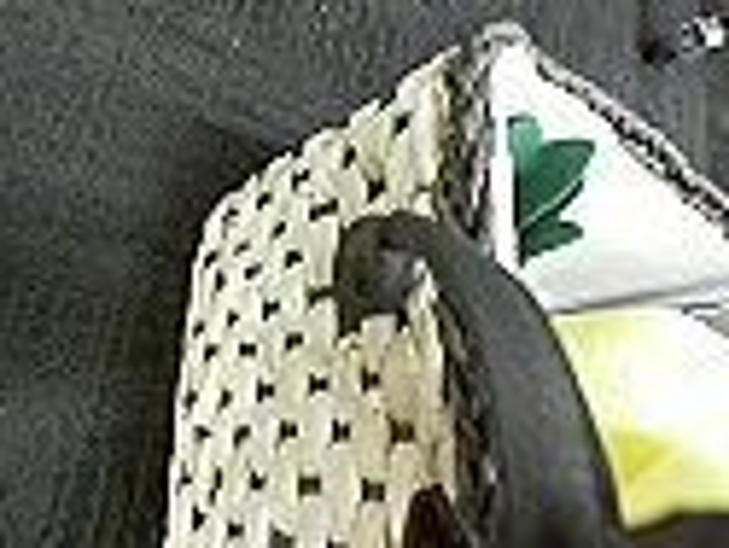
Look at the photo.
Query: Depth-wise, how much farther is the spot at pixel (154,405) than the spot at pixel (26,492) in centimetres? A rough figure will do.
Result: 4
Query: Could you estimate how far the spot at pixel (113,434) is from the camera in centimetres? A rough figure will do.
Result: 31
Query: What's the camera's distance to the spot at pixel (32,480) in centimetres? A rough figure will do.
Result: 28
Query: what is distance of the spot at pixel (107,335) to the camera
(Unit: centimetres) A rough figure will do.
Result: 32
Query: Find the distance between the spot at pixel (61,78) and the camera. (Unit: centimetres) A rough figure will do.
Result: 33
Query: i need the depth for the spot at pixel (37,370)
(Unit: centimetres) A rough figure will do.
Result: 29
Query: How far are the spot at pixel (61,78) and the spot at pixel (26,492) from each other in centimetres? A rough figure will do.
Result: 24
